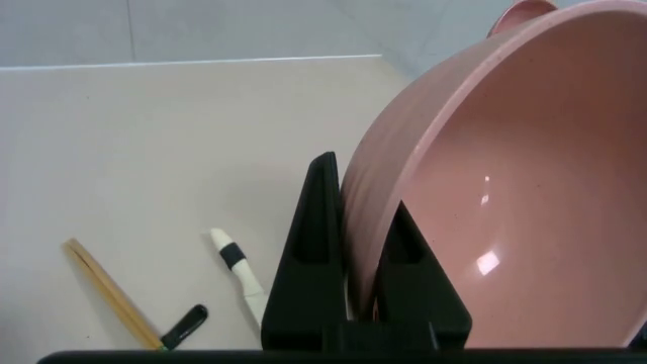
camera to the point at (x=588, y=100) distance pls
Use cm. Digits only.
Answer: 13
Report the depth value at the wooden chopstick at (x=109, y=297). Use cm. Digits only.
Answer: 32
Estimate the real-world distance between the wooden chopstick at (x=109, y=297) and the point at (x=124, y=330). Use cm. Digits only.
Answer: 3
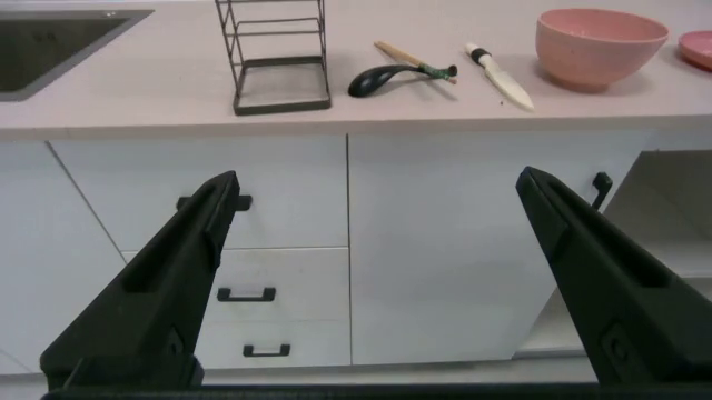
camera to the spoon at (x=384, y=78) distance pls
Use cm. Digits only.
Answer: 45
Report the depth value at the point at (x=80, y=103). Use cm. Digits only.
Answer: 45
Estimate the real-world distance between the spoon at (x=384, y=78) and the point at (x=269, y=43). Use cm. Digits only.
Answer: 27
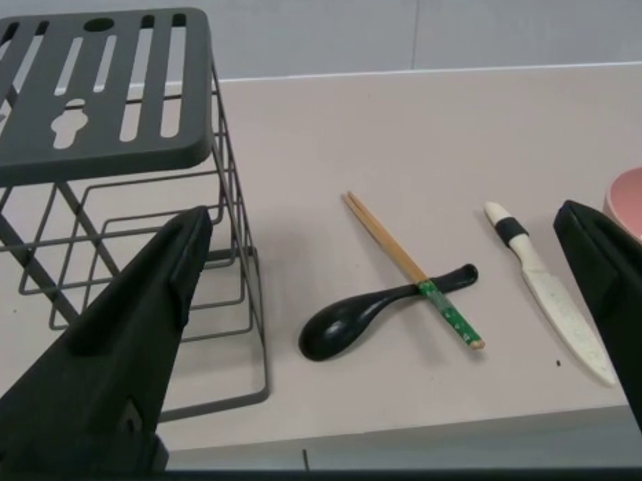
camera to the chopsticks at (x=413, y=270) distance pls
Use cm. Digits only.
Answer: 37
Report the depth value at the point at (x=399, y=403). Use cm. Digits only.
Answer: 30
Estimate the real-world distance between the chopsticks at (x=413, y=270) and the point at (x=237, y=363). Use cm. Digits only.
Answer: 16
